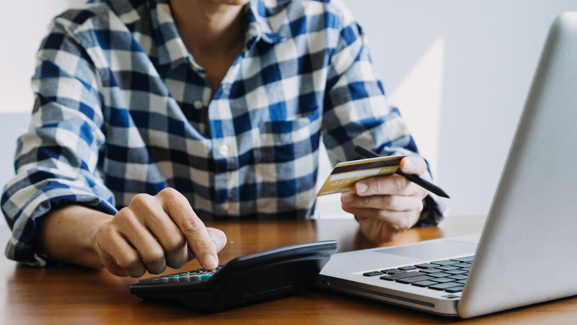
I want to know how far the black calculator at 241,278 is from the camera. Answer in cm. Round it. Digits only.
54
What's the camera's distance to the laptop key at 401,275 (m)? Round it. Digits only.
0.57
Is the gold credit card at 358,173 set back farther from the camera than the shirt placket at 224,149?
No.
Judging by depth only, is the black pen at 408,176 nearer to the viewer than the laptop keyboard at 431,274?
No.
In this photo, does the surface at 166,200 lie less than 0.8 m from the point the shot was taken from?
Yes.
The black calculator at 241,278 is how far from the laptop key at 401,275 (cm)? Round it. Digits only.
13
